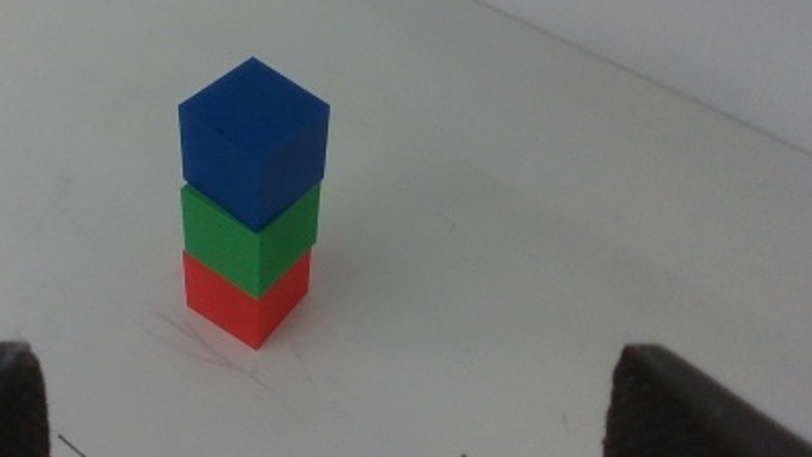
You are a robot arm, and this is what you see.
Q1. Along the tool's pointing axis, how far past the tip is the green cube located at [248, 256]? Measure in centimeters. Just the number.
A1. 30.9

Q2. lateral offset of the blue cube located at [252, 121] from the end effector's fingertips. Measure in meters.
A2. left: 0.021

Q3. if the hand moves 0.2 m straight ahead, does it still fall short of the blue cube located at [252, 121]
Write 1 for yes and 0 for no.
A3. 1

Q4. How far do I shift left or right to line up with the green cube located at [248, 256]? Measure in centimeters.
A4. left: 2.5

